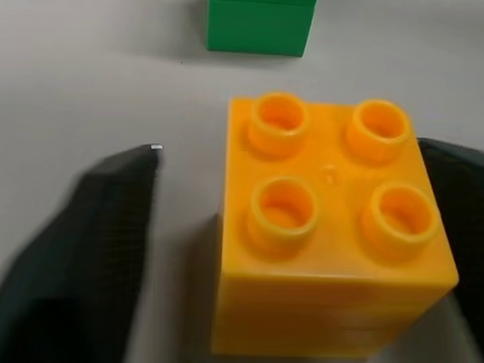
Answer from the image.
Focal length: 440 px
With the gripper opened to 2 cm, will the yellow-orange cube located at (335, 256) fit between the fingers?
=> no
